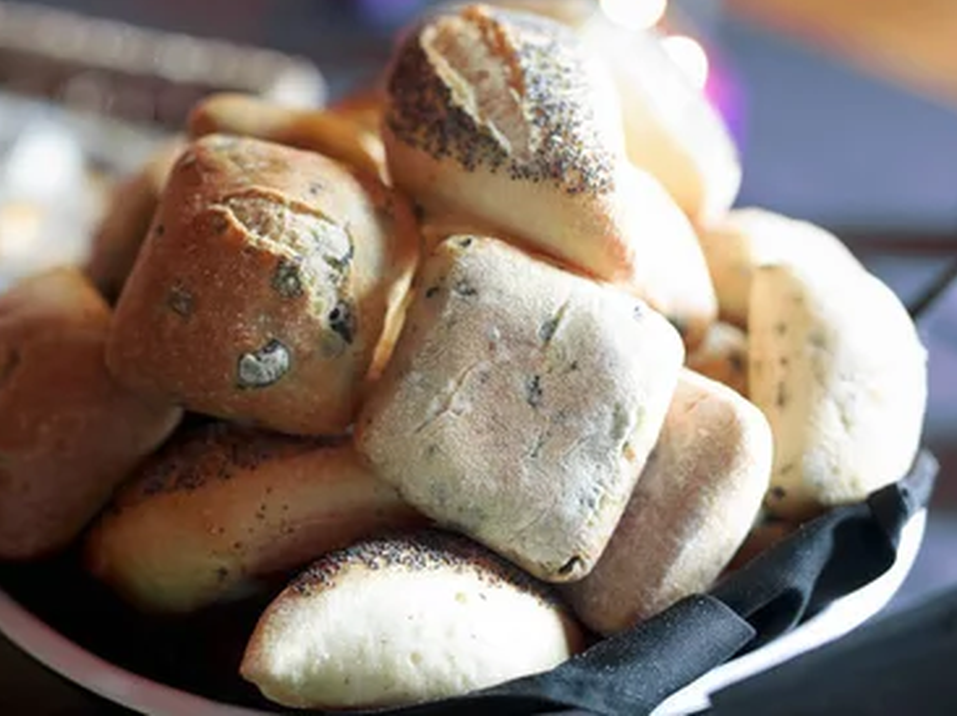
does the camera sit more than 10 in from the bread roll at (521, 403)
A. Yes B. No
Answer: A
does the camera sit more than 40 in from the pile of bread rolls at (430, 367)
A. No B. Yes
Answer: A
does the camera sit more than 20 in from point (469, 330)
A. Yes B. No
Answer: A
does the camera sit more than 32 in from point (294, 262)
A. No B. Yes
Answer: A
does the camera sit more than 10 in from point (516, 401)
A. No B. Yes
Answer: B
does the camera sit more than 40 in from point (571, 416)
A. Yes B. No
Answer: B
